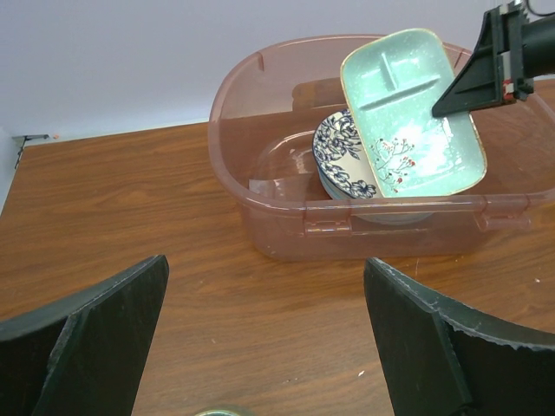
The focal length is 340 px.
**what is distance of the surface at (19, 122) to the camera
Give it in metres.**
0.588 metres

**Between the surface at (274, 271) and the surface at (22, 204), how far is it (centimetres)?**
40.5 centimetres

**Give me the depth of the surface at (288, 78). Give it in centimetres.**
52.9 centimetres

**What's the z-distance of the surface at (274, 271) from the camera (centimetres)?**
45.1 centimetres

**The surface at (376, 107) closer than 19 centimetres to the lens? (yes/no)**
no

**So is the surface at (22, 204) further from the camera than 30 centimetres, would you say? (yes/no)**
yes

